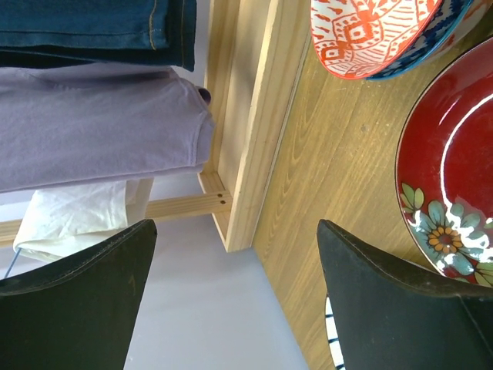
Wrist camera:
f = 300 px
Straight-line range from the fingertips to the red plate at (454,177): 15.1 cm.
